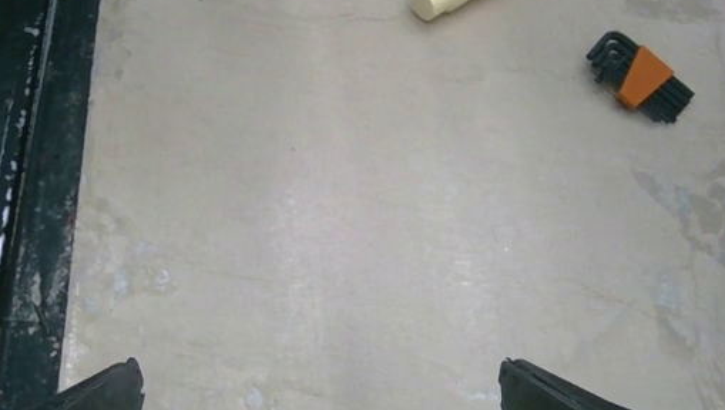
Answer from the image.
Query: I need to know if point <144, 214> is closer than 90 centimetres to the camera.
Result: Yes.
Query: Find the distance between point <117, 188> and the camera. (in centimetres) No need to be exact. Say it as you would aloud.
Result: Thirty-eight centimetres.
Query: If you measured from the camera, would point <308, 157> or point <83, 353> be closer?
Result: Point <83, 353>.
Query: Tell me how far into the scene point <98, 164> sits, measured from the camera. (in centimetres) No need to be exact. Say it as you would aloud.
Result: Thirty-eight centimetres.
Query: So how far is point <98, 164> from point <144, 214> in centimetres? No need to be exact. Say it as you would aloud.
Result: Five centimetres.
Query: Let me know the depth of point <500, 100>. (in centimetres) No need to be exact. Say it as you would aloud.
Result: Forty-four centimetres.
